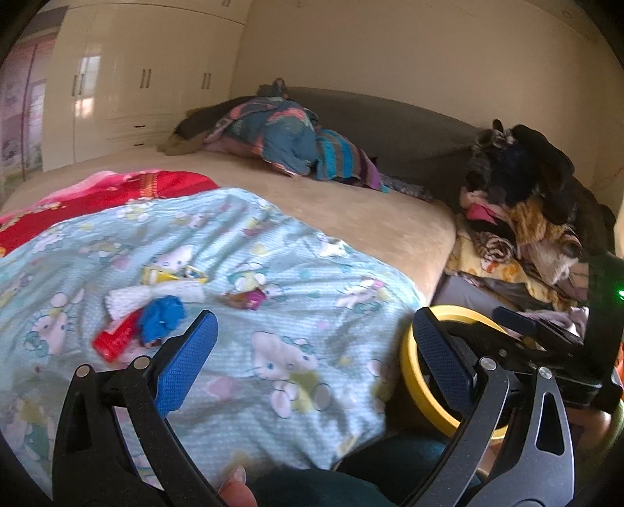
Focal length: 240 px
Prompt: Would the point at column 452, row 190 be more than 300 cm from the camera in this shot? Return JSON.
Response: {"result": false}

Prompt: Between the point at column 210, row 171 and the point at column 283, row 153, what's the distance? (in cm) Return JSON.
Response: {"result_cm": 35.2}

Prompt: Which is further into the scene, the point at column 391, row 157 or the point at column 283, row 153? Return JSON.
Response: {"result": "point at column 391, row 157"}

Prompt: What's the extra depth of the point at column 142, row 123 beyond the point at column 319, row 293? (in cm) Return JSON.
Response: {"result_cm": 147.4}

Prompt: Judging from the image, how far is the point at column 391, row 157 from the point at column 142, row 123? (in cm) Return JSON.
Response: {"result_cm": 252.2}

